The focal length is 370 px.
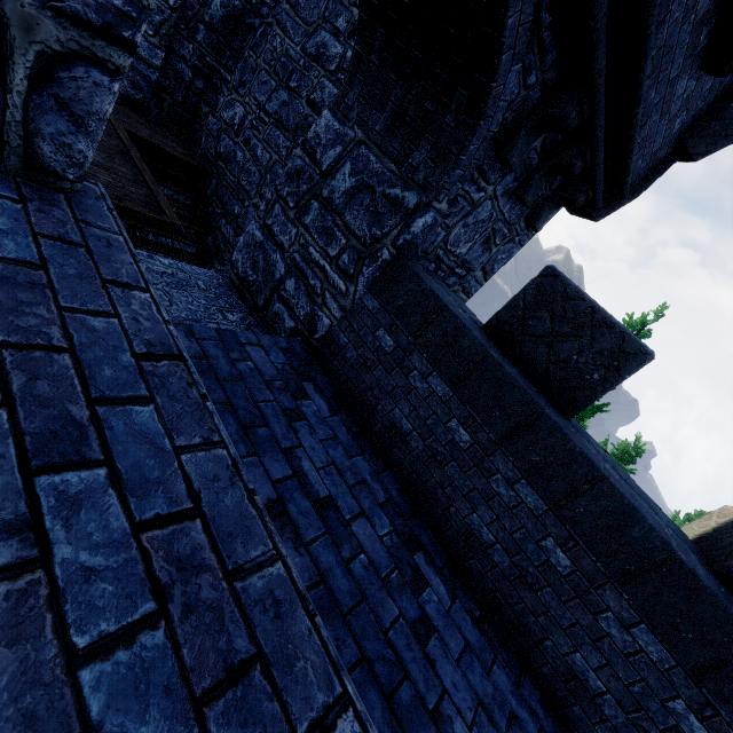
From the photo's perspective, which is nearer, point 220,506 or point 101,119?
point 220,506

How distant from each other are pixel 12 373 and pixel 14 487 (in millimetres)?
392

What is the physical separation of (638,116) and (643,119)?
381 mm

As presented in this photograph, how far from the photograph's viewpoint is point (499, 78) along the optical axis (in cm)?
314

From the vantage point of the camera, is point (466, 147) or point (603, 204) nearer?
point (466, 147)

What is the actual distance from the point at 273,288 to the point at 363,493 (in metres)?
3.12

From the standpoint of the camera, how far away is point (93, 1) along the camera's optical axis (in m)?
1.49

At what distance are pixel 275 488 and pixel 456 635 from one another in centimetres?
196

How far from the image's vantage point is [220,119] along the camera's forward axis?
8586 millimetres

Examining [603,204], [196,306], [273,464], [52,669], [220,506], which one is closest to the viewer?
[52,669]

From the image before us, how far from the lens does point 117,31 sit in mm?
1587

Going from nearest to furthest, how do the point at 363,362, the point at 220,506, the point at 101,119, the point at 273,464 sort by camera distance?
the point at 220,506
the point at 101,119
the point at 273,464
the point at 363,362

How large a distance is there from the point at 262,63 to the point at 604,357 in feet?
29.3

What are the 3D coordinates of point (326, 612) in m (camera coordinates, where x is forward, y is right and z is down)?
(2.43, -0.26, 1.63)

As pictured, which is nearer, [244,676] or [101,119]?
[244,676]

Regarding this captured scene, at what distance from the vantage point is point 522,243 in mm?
6324

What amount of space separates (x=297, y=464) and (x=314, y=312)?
2190mm

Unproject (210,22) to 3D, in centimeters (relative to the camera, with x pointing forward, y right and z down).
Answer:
(800, -341, -751)

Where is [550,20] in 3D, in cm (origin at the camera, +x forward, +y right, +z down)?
(308, 154, -291)

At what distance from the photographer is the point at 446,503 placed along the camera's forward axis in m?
3.78

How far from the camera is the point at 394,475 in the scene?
4.09 metres

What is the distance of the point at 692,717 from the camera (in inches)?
107

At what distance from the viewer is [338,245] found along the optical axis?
457 centimetres
